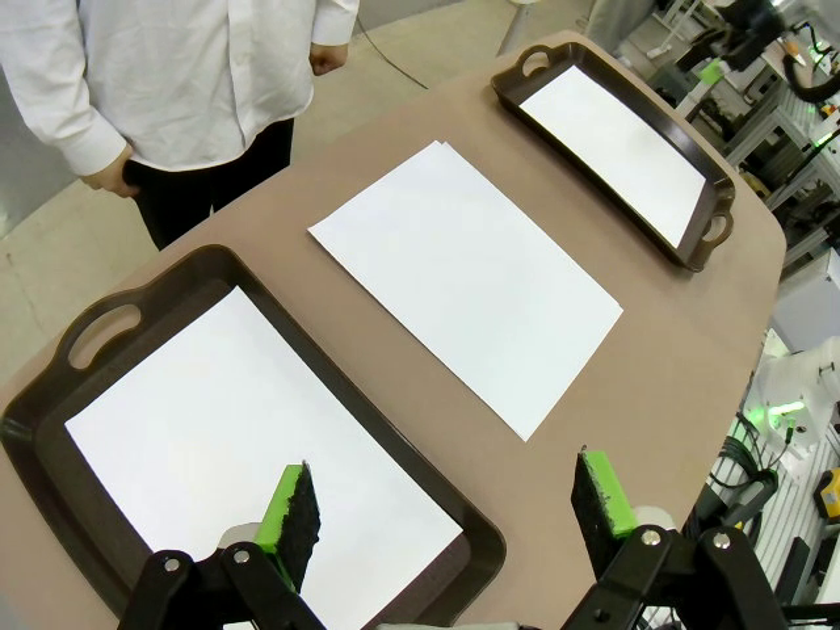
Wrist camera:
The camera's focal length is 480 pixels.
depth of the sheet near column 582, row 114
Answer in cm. Approx. 65.1 cm
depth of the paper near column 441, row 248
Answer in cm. Approx. 49.7 cm
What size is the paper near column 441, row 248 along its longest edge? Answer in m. Approx. 0.300 m
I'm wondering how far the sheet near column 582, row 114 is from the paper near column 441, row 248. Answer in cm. Approx. 36.2 cm
